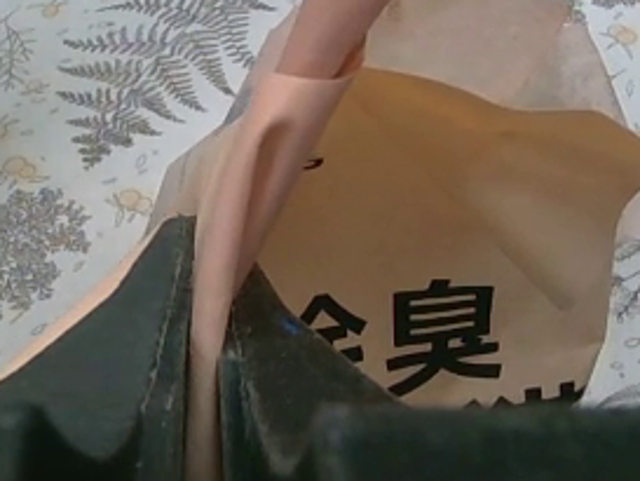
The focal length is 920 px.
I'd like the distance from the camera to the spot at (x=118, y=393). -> 3.2 in.
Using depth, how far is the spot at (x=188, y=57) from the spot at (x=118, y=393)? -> 15.8 in.
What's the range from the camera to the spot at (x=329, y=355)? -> 3.7 in.
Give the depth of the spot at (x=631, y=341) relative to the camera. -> 15.2 in.
